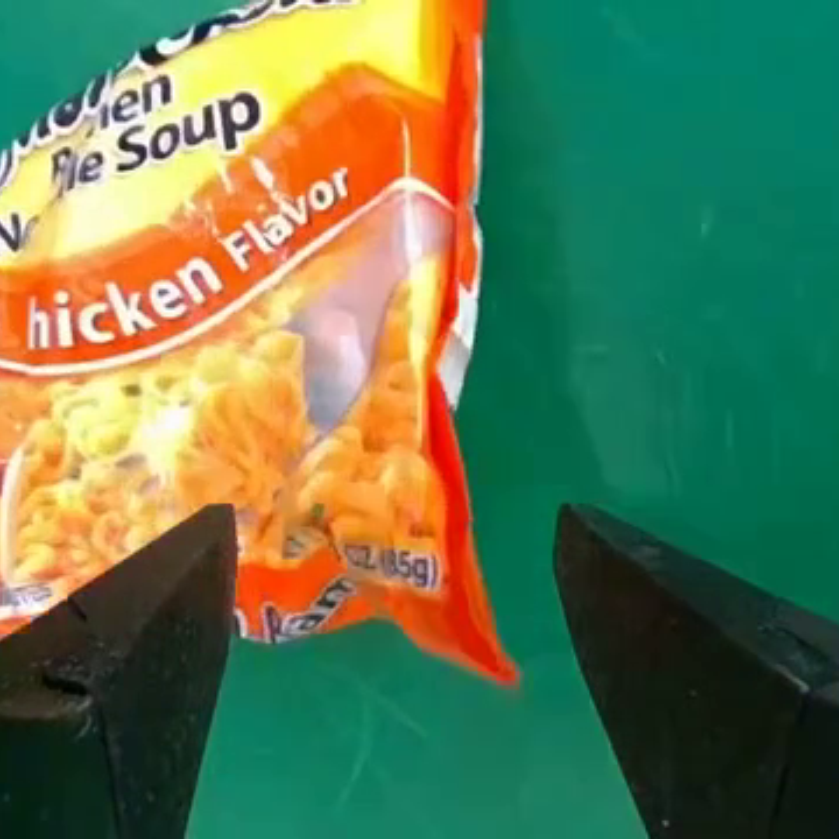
Find the gripper displacement, left-right and up-down in the camera view, that aligns it with the packet @ [210, 243]. Measure in cm.

left by 3.2 cm, then up by 3.9 cm

Along the gripper's forward direction, how far do the fingertips have left to the packet @ [210, 243] (cm)?

approximately 2.7 cm

